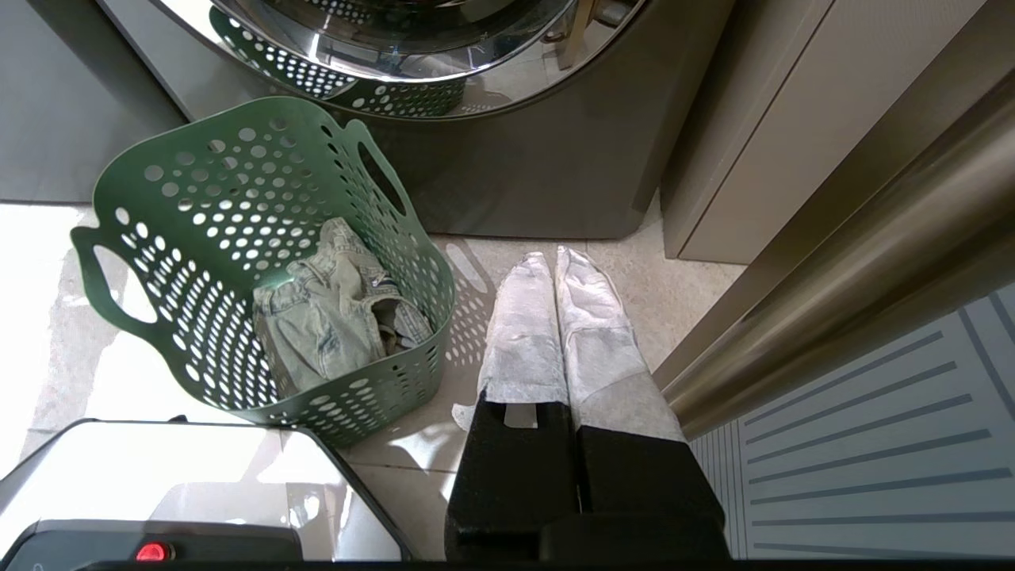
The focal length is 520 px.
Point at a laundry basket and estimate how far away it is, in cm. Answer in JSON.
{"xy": [220, 195], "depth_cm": 69.2}
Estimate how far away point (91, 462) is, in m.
0.489
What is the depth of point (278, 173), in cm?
70.3
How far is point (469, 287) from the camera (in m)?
0.847
